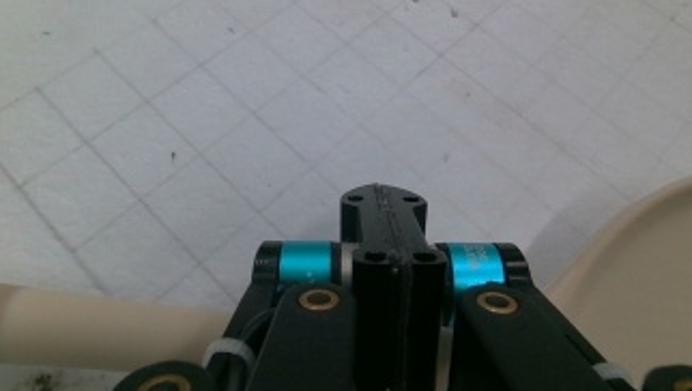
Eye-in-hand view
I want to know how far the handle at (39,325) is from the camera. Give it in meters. ~0.080 m.
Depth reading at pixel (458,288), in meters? ~0.079 m.
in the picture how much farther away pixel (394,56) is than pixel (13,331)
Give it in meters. ~0.070 m.
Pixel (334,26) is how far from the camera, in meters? ~0.152 m.
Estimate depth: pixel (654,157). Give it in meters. ~0.143 m.
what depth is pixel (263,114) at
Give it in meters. ~0.134 m.
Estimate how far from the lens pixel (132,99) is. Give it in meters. ~0.131 m.
